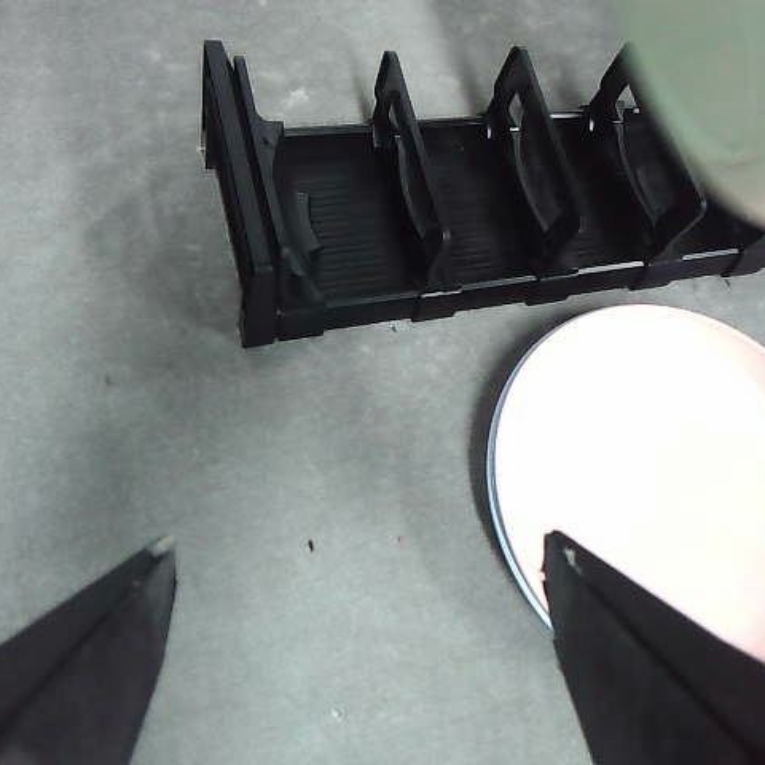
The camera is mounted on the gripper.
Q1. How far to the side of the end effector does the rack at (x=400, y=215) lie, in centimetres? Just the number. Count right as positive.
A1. 2.1

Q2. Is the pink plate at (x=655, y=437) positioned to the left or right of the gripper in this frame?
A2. right

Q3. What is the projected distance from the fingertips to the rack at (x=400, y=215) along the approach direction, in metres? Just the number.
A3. 0.302

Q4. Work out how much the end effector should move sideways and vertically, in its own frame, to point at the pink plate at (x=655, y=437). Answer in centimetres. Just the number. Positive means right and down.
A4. (15.8, 9.4)

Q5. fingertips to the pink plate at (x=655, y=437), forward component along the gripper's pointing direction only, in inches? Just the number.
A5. 9.9

